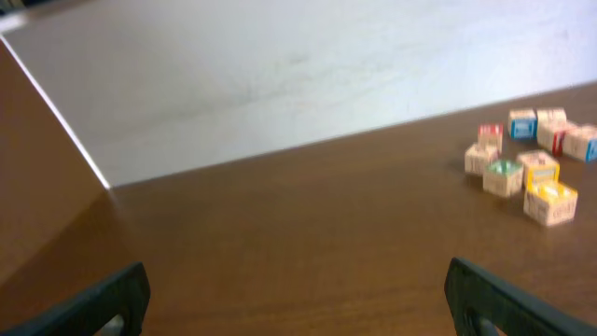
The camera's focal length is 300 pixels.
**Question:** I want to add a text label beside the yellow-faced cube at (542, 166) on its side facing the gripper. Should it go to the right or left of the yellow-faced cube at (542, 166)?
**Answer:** left

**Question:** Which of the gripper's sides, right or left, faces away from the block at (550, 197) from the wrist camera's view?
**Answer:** left

